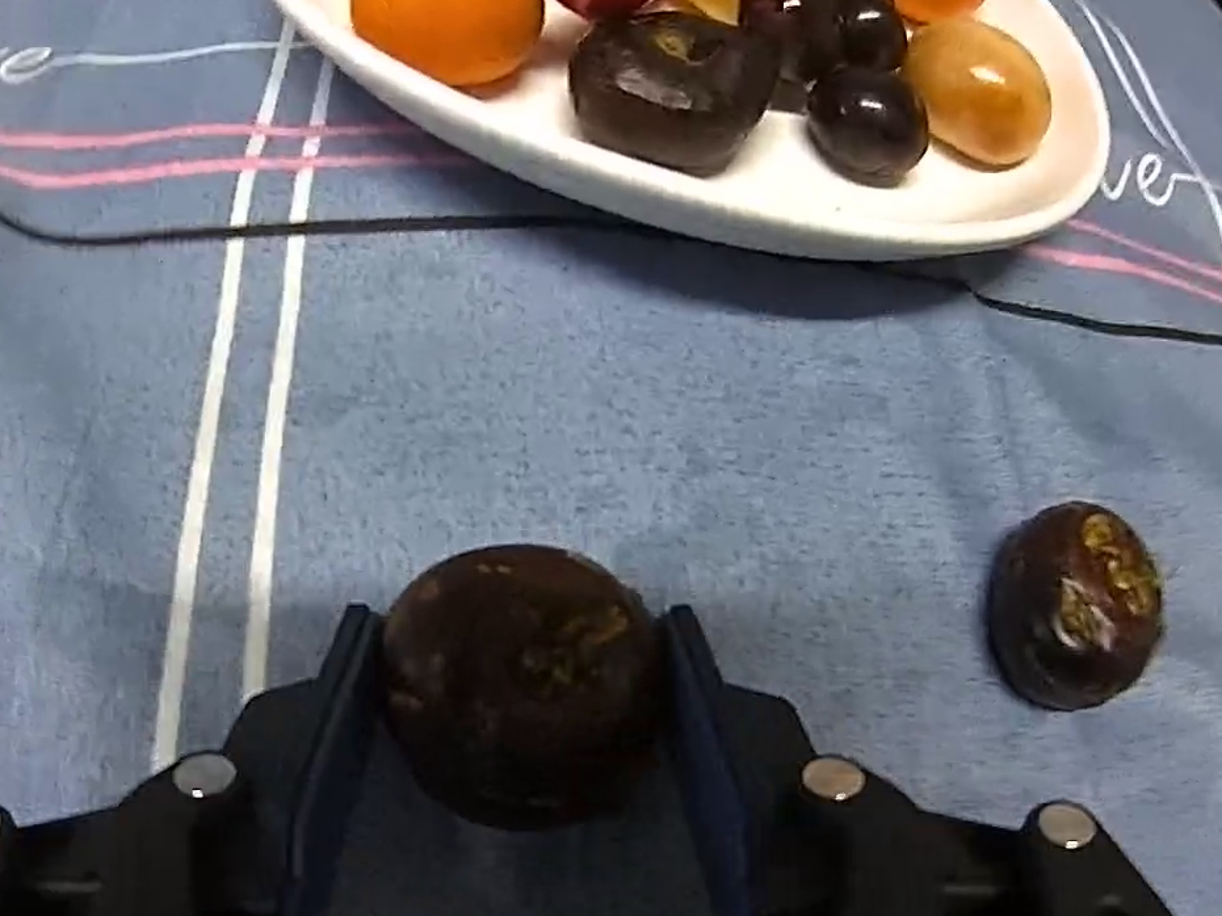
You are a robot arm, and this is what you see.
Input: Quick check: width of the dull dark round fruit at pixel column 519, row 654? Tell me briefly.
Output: 1.5 in
